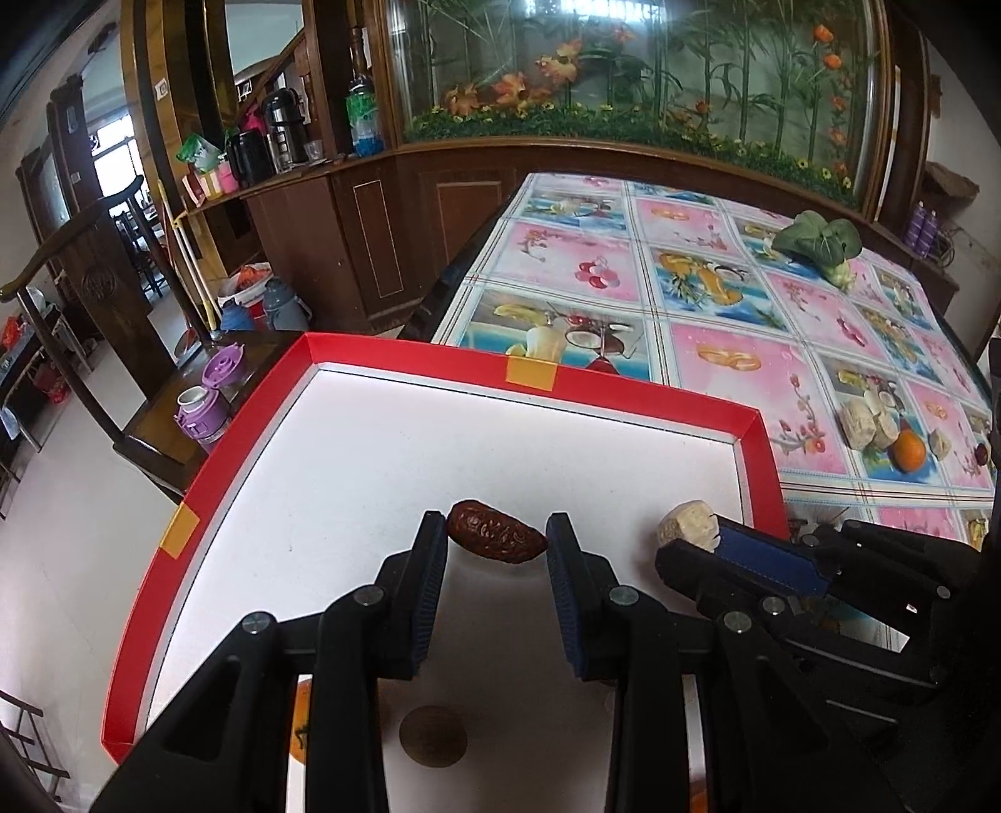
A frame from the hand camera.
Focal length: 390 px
Give your best guess for how wide the wrinkled red date at 493,541 is. (Unit: centimetres) 1.6
Can you tell how far the wrinkled red date at 493,541 is from the camera (centimetres)? 11.4
How long is the wrinkled red date at 493,541 (centimetres)? 3.1
Which sits in front relative to the camera, the red-rimmed box at 532,374 or the patterned tablecloth at 720,313? red-rimmed box
Which one is less deep in the scene, the brown round fruit at 432,735 or the purple cup at 199,413? brown round fruit
what is distance between the brown round fruit at 432,735 and the red-rimmed box at 532,374
(Unit: centimetres) 16.1
